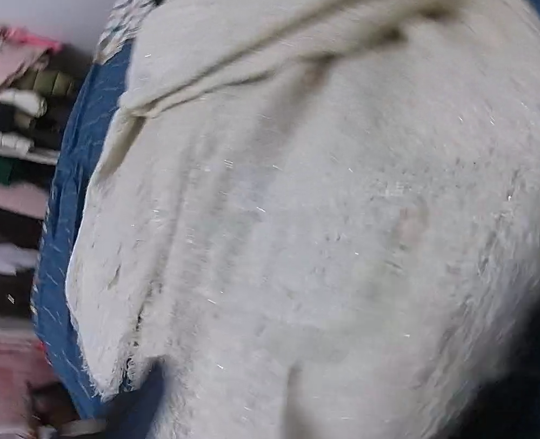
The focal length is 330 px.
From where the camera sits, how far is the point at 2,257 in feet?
4.68

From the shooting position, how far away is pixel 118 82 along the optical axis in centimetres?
56.2

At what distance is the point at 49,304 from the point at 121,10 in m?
0.90

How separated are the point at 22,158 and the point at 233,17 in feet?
5.61

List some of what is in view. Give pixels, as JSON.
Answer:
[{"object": "fluffy white garment", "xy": [315, 229]}]

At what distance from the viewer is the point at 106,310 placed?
0.29 meters

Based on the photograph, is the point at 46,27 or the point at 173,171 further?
the point at 46,27

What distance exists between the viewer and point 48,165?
1.52 m

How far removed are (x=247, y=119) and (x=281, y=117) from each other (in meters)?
0.03

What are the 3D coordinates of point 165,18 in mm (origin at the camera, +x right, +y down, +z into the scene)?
(-127, -258, 349)

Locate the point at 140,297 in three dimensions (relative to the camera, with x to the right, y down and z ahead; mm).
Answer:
(-103, 60, 245)

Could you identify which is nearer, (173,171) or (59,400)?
(173,171)

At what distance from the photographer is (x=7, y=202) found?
1.35 m

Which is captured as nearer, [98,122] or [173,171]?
[173,171]

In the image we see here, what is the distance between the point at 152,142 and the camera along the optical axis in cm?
31.2

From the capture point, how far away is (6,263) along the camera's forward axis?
4.664 feet

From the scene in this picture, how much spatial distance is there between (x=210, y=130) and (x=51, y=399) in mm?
1875

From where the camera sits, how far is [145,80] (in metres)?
0.33
